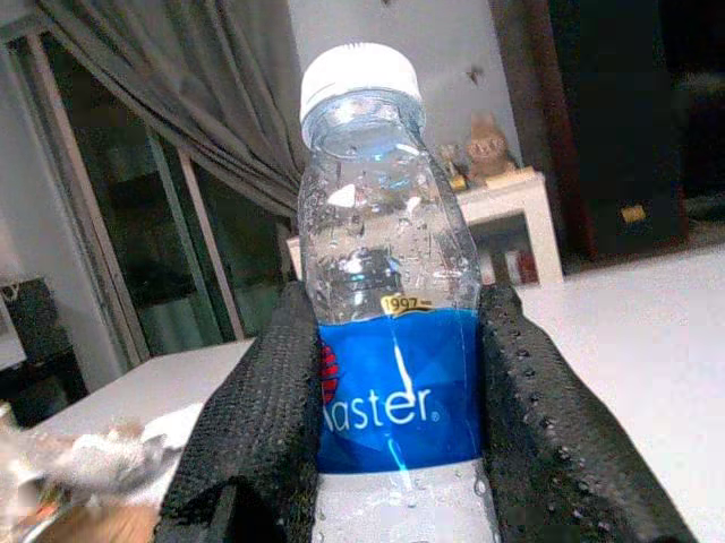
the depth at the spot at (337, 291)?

8.6 cm

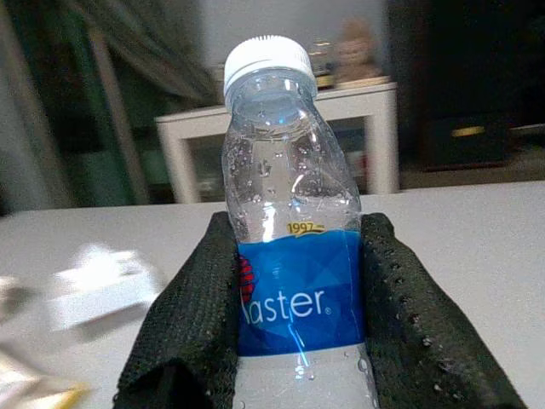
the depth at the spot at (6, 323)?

40.2 cm

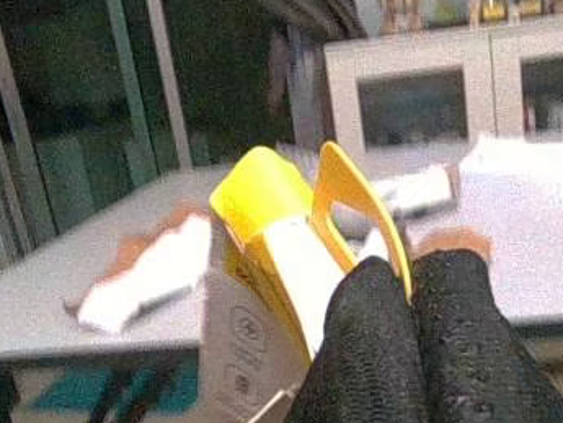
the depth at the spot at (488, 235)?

59.7 cm

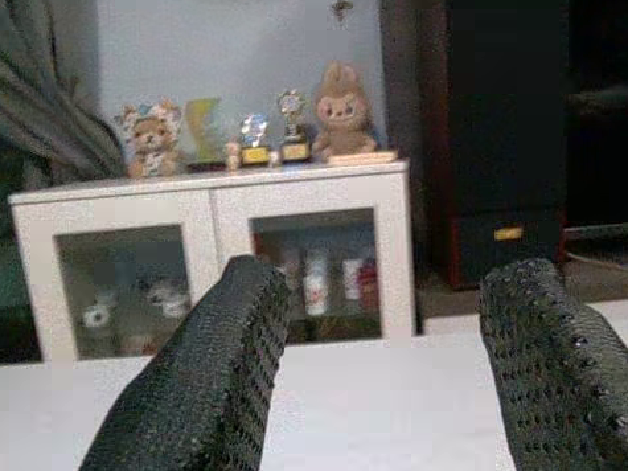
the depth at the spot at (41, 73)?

120.3 cm

